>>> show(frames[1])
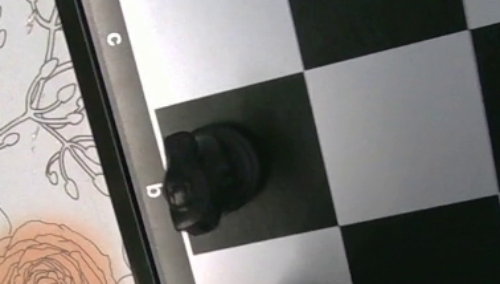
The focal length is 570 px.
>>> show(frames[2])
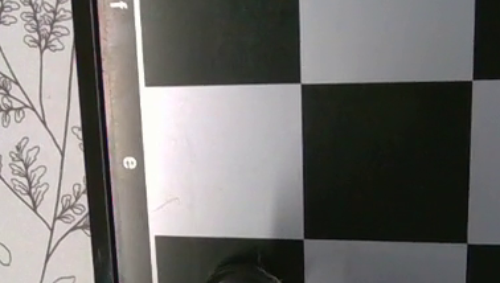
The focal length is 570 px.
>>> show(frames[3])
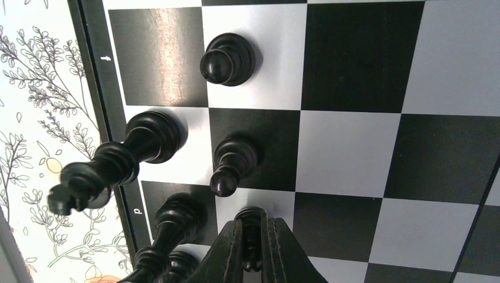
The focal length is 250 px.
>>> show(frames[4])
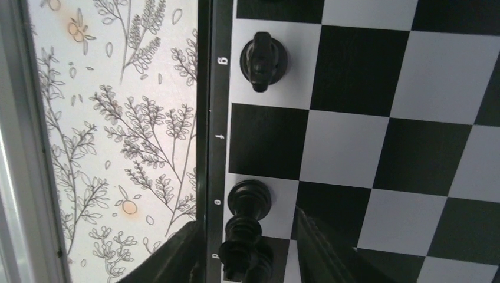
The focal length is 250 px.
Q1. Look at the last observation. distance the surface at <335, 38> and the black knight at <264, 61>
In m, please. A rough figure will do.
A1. Looks like 0.04m.

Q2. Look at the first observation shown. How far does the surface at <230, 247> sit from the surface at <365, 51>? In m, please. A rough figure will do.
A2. My estimate is 0.05m.

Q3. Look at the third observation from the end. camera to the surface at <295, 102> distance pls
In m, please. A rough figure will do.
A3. Close to 0.11m.

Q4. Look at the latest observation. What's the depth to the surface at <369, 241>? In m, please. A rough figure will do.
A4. 0.12m from the camera.

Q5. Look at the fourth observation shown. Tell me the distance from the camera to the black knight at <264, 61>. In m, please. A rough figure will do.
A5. The black knight at <264, 61> sits about 0.07m away.

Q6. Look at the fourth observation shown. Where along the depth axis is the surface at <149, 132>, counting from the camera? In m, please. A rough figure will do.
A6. I'd estimate 0.13m.

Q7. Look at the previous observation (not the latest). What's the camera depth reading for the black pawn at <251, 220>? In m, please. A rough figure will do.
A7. Close to 0.10m.

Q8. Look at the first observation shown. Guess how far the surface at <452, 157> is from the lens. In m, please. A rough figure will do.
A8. Close to 0.11m.

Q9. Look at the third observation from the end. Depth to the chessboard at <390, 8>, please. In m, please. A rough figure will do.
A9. The depth is 0.10m.

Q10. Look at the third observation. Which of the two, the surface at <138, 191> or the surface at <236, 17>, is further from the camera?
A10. Probably the surface at <138, 191>.

